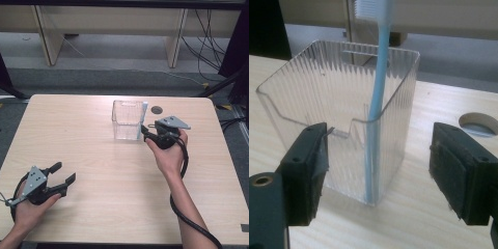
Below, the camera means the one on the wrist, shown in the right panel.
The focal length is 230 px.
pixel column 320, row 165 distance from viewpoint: 8.3 centimetres
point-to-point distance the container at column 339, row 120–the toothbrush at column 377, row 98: 12.1 centimetres
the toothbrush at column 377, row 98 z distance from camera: 15.9 centimetres
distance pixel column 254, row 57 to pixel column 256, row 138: 29.6 centimetres
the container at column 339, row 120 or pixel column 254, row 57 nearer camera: the container at column 339, row 120
